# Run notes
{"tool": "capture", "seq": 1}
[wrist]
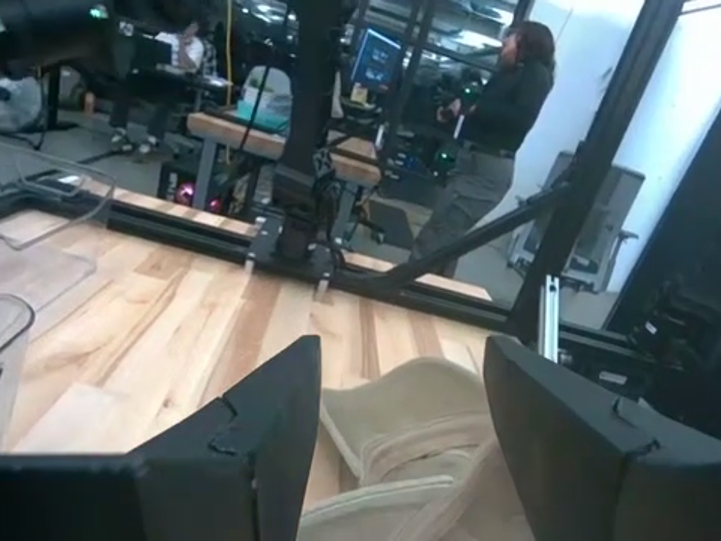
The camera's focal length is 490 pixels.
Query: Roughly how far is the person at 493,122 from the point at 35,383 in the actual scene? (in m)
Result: 2.08
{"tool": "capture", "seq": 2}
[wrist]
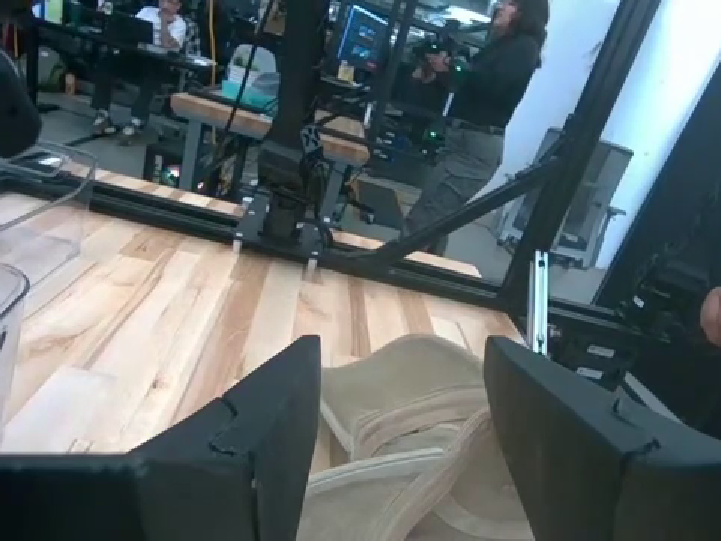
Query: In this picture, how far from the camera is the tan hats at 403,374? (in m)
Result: 0.46
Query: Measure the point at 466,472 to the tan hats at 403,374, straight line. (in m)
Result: 0.17
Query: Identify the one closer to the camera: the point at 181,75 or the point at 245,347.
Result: point at 245,347
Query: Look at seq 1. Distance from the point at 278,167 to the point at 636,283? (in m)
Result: 2.65
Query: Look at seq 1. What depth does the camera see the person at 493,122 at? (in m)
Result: 2.13
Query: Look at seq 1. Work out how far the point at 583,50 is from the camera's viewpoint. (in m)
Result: 3.44
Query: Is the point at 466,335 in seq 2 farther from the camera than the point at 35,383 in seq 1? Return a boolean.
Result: True
